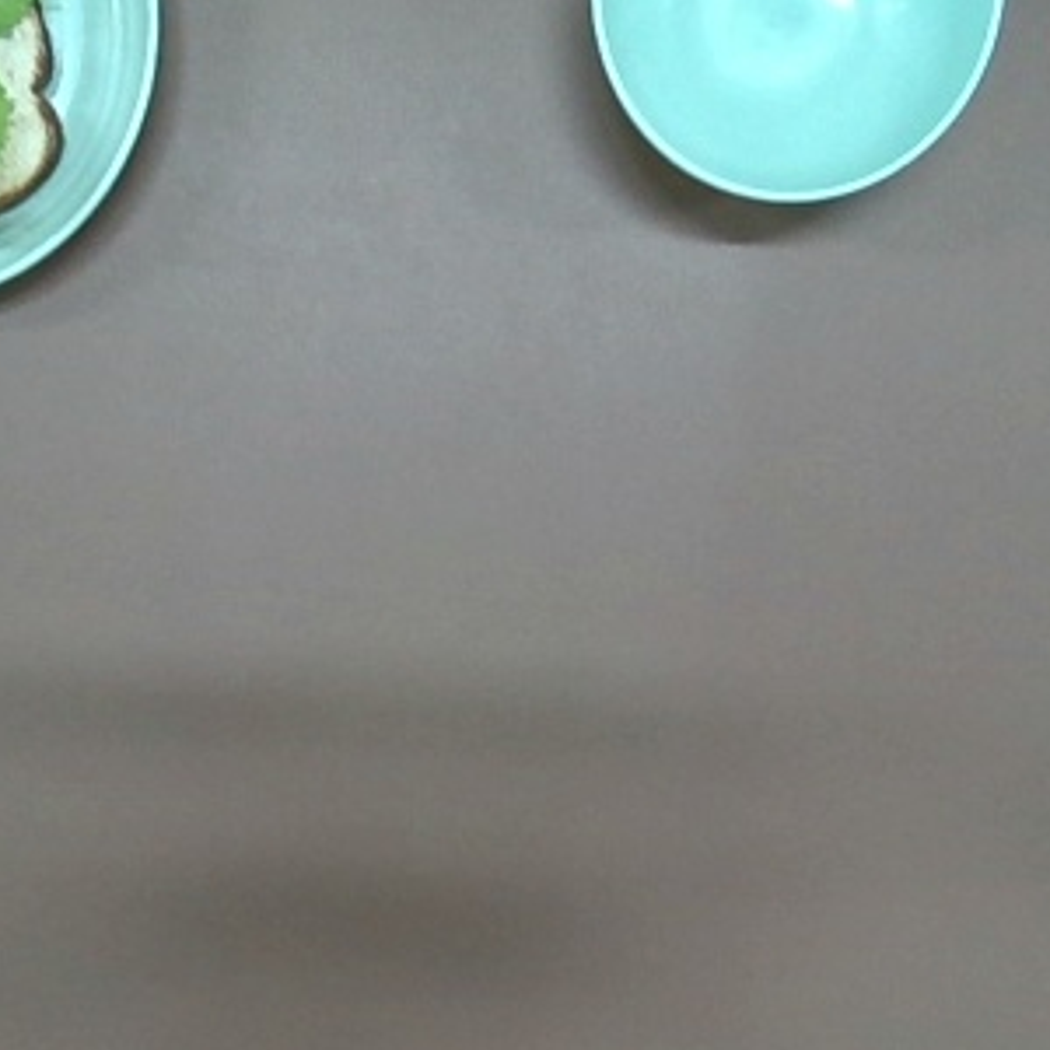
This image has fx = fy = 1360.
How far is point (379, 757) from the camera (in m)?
0.544
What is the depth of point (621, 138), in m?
0.500
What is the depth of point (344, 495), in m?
0.523
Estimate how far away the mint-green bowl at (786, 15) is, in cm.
44.9
